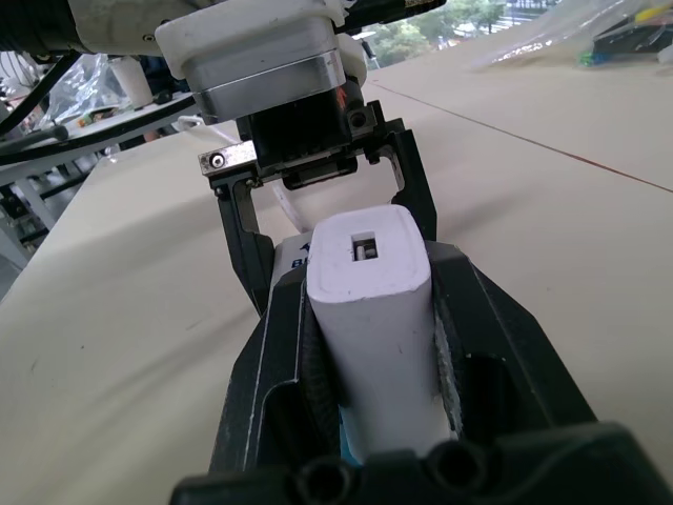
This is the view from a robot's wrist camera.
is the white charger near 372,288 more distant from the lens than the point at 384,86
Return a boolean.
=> False
